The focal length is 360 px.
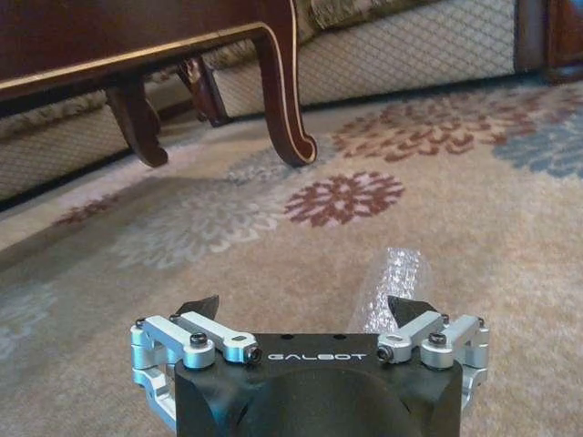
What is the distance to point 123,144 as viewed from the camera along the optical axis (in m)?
1.715

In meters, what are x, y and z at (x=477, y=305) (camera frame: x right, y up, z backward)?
(0.183, -0.081, -0.341)

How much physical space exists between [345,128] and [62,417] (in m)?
0.931

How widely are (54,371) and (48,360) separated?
3.3 cm

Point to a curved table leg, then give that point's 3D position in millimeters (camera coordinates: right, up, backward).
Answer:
(283, 91), at (-8, 282, -770)

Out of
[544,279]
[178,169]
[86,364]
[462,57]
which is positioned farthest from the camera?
[178,169]

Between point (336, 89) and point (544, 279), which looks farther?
point (336, 89)

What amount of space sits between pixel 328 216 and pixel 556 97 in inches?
25.13

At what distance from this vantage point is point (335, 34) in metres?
1.138

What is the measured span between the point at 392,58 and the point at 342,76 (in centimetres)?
18.3

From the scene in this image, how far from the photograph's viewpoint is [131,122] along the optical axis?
4.067 feet

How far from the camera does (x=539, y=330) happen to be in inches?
11.77

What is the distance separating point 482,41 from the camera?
0.926m

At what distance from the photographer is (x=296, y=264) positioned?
0.489 m

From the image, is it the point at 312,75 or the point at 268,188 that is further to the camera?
the point at 312,75

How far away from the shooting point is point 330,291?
41.9 centimetres

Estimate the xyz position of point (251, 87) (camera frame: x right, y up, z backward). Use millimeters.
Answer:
(-153, 571, -1519)

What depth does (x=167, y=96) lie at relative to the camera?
258.3cm
